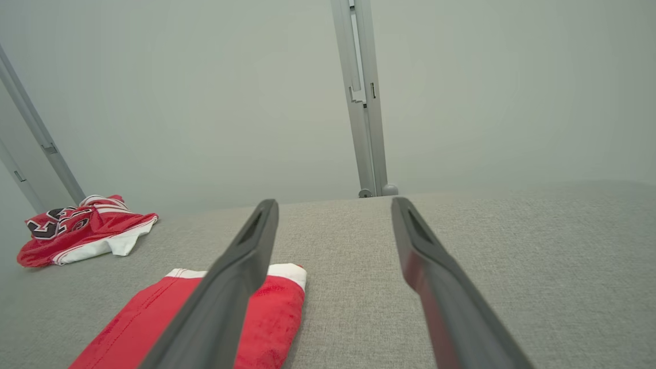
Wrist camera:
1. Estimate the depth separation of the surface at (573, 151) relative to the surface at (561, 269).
36.2 cm
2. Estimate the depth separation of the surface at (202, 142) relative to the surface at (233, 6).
16.5 cm
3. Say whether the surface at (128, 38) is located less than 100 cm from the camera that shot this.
yes
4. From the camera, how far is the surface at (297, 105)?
68.7 cm
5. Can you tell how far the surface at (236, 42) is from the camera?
64.5 cm
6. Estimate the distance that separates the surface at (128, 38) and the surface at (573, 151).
108.3 cm
